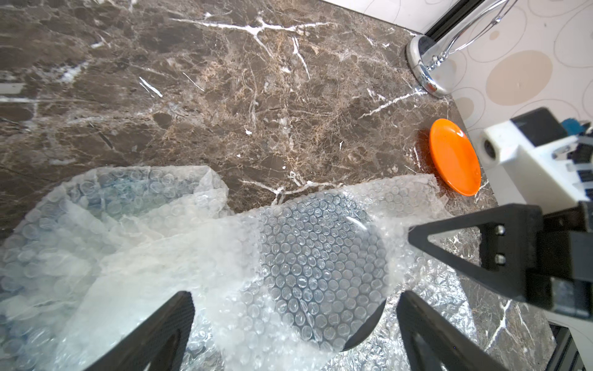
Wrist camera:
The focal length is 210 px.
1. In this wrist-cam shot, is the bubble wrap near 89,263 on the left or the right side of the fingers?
left
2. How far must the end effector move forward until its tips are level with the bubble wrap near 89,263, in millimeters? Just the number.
34
